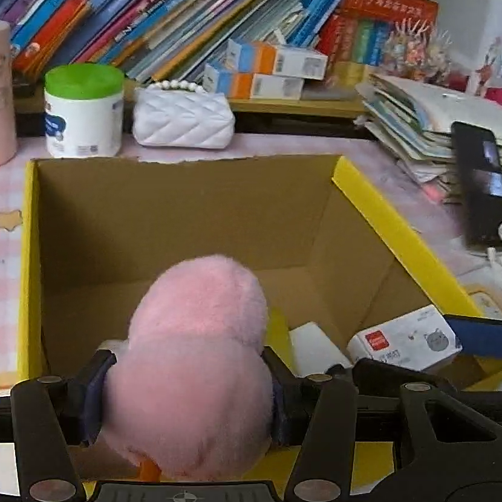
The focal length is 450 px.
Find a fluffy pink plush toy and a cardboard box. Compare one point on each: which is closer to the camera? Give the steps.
Fluffy pink plush toy: at (190, 387), depth ≈ 10.8 cm
Cardboard box: at (334, 256), depth ≈ 36.3 cm
Comparison: 10.8 < 36.3
Closer: fluffy pink plush toy
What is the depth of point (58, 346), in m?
0.314
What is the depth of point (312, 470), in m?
0.066
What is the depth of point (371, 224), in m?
0.308
